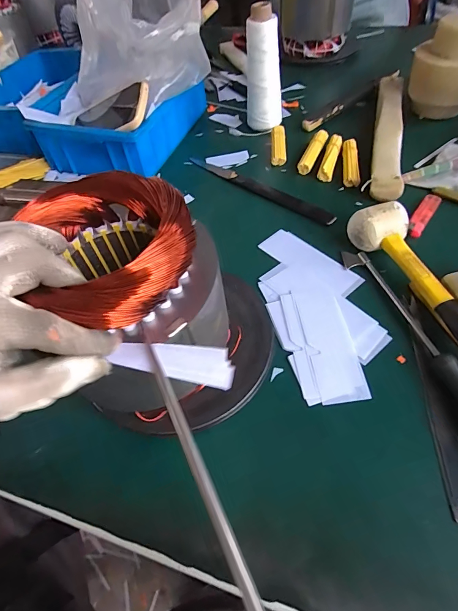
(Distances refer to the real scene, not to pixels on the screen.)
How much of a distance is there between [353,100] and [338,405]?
23.22 inches

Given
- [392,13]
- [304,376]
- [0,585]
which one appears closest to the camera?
[304,376]

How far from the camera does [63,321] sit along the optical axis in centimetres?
19.8

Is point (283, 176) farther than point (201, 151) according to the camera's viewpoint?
No

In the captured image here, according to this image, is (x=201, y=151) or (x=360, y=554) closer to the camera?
(x=360, y=554)

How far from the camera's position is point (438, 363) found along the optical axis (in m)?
0.317

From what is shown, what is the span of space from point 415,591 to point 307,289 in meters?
0.270

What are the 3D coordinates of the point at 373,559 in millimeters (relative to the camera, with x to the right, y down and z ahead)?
(102, 180, 252)

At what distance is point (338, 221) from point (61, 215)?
340 mm

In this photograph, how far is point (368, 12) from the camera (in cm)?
92.9

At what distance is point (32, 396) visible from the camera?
0.191 metres

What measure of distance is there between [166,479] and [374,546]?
17.1 cm

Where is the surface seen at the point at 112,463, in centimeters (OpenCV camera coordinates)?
(-10.7, 14.6, 32.8)

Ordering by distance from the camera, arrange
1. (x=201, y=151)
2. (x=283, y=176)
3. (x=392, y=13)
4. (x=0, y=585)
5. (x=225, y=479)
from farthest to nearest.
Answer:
(x=392, y=13) > (x=201, y=151) > (x=283, y=176) > (x=0, y=585) > (x=225, y=479)

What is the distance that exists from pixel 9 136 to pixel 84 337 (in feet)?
2.013

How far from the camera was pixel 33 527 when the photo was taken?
47.9 cm

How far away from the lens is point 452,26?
20.78 inches

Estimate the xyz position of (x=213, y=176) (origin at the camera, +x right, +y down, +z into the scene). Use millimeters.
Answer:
(-24, -204, 564)

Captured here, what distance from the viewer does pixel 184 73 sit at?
53.7 centimetres

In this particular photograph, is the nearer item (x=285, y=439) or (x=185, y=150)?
(x=285, y=439)

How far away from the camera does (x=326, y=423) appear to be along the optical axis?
313 mm

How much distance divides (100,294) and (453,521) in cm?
29.5

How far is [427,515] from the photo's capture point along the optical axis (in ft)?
0.865
